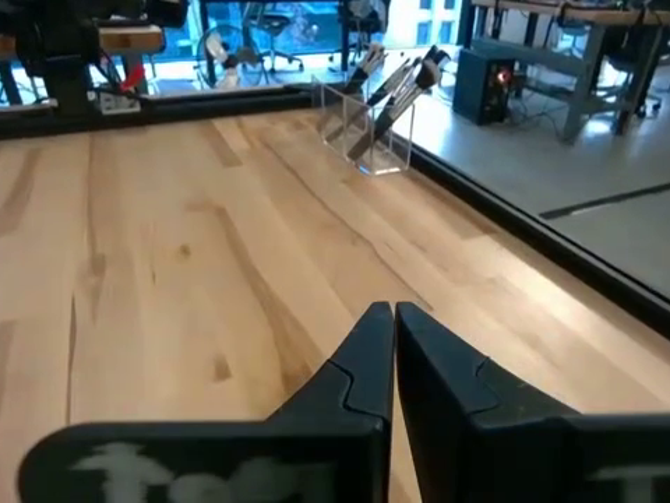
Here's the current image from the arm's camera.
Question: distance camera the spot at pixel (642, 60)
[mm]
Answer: 2930 mm.

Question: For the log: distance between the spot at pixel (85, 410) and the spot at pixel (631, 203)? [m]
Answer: 2.677 m.

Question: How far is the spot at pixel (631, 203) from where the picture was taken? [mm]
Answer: 2296 mm.

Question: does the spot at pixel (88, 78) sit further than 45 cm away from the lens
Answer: Yes.

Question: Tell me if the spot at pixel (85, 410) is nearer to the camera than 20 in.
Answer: Yes.

